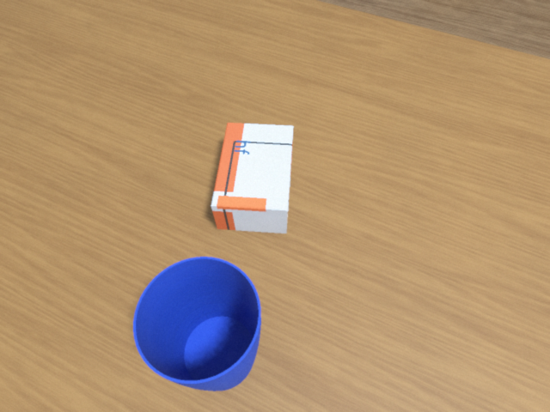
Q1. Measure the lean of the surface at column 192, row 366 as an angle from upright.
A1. 90°

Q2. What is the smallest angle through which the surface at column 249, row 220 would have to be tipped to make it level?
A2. 90°

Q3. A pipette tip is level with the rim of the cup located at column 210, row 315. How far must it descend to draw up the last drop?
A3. 72 millimetres

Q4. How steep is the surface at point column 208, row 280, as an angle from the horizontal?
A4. 86°

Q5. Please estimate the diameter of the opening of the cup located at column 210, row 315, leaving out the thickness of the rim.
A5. 53 millimetres

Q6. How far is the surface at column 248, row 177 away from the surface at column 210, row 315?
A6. 93 millimetres

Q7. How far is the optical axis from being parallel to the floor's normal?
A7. 32°

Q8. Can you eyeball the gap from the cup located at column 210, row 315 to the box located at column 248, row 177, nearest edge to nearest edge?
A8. 61 millimetres

